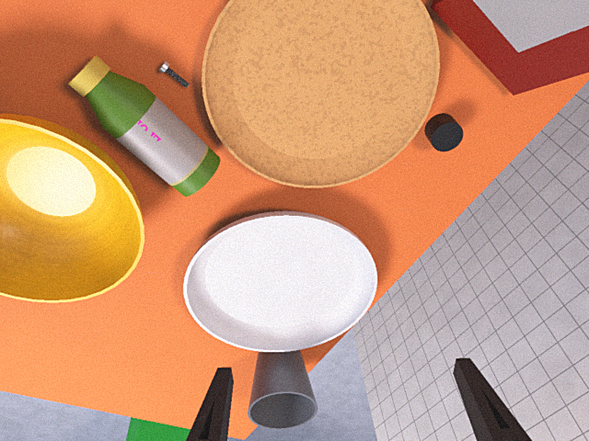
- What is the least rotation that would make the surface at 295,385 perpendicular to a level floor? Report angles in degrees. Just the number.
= 9
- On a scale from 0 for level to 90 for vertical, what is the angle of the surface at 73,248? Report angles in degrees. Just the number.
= 47
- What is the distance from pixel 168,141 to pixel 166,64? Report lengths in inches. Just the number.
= 2
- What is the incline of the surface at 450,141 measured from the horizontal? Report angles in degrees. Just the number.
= 0
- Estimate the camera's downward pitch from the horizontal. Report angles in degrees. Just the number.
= 52
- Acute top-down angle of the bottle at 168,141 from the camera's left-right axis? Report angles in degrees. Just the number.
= 52
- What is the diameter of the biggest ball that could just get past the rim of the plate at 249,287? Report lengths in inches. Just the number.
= 8
